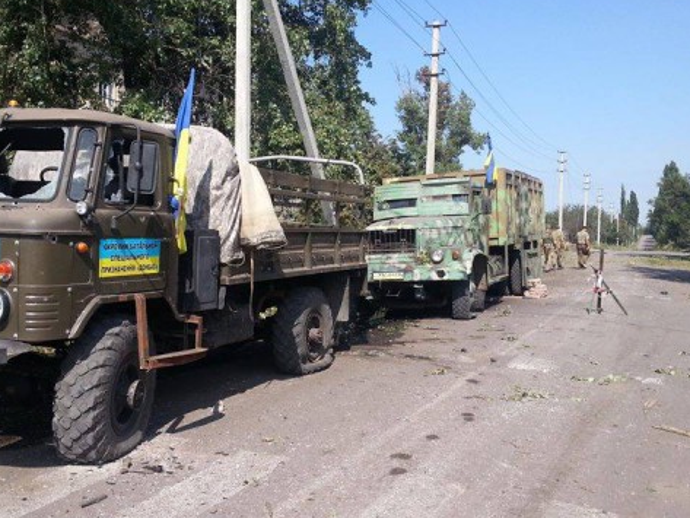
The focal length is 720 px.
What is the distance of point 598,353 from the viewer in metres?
9.60

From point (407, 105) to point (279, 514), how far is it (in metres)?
35.4

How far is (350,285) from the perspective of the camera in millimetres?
9123

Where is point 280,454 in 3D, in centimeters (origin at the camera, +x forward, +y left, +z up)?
(520, 47, -142)

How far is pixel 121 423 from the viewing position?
504 cm

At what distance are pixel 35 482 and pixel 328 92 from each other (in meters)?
12.8

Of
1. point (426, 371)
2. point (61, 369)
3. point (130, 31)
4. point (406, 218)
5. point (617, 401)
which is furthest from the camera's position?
point (406, 218)

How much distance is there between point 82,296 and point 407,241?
28.2 feet

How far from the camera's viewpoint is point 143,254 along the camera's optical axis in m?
5.23

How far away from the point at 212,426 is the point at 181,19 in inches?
344

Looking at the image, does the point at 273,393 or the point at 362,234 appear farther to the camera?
the point at 362,234

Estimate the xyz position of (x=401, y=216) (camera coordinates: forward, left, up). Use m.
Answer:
(13.85, -1.08, 0.81)

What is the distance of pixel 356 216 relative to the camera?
9553 mm

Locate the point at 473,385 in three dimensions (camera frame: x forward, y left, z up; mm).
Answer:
(7590, -1333, -1325)

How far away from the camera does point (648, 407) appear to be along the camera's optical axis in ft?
22.4

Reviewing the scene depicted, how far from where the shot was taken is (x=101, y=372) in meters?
4.66

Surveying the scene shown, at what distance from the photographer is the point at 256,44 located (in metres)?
13.4

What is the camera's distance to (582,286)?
68.5 feet

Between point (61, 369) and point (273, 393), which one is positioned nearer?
point (61, 369)

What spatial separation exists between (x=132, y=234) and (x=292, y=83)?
7680 mm

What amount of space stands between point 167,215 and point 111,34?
7.02 metres

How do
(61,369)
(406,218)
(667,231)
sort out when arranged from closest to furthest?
(61,369), (406,218), (667,231)

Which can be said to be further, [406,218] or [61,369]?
[406,218]
